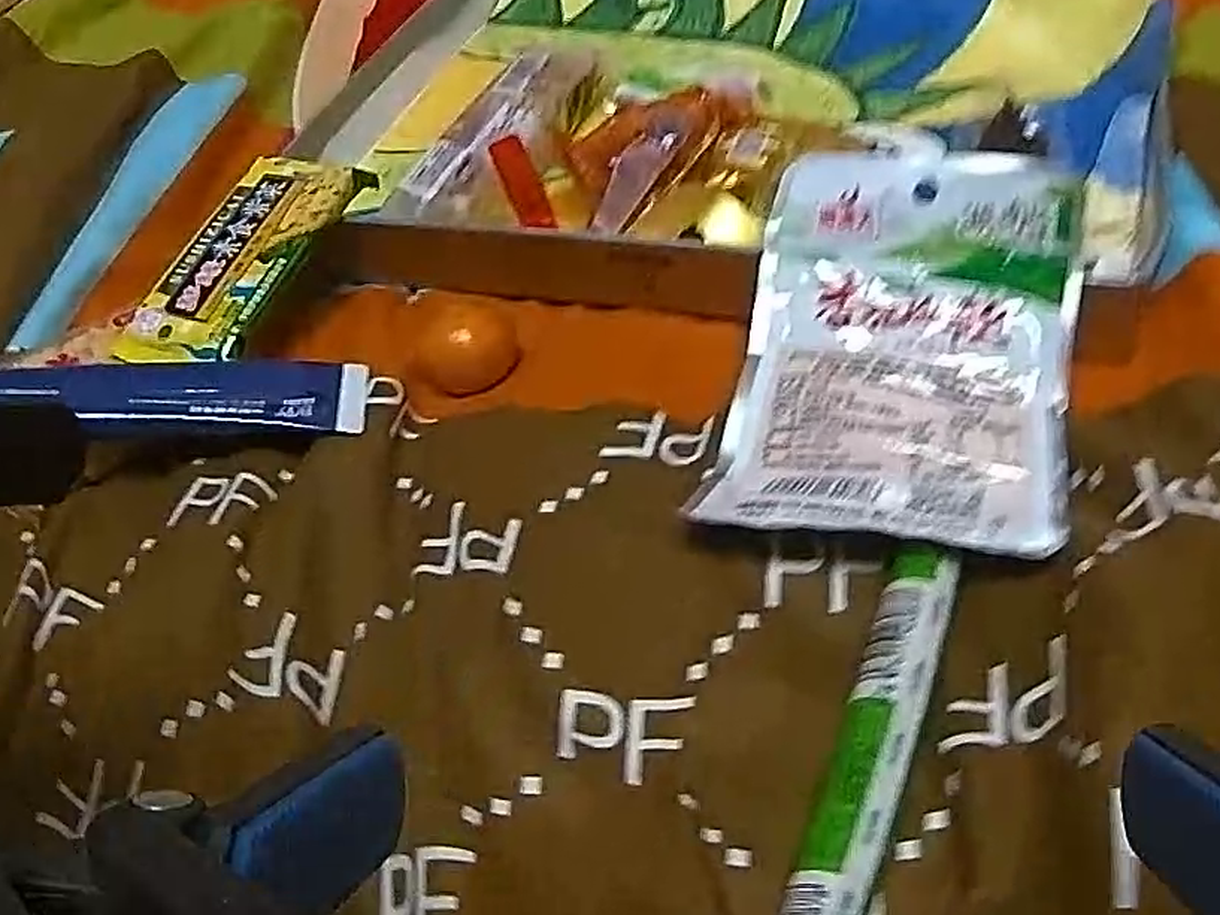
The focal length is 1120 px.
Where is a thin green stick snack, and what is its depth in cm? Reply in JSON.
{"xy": [871, 782], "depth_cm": 23.3}
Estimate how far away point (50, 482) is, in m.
0.169
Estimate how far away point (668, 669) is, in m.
0.273
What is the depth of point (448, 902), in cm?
22.5
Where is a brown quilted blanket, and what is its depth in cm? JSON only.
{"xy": [602, 633], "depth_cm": 28.2}
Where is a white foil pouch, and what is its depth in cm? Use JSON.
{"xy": [901, 364], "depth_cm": 33.3}
